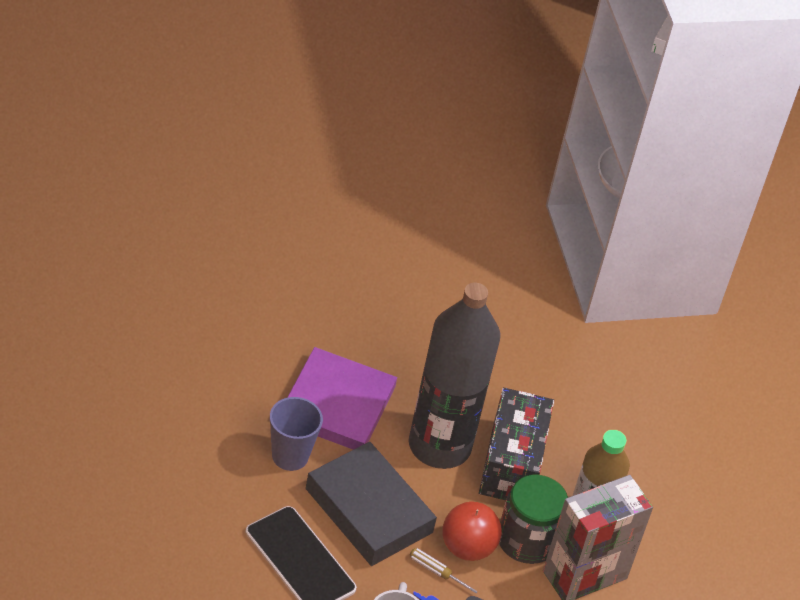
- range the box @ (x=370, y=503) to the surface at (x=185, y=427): 0.28 metres
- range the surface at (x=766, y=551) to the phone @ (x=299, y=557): 0.63 metres
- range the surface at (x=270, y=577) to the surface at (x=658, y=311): 0.75 metres
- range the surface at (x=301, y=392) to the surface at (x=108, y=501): 0.31 metres
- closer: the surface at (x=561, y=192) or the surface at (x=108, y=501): the surface at (x=108, y=501)
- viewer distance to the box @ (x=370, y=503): 2.94 metres
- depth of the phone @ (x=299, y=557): 2.90 metres
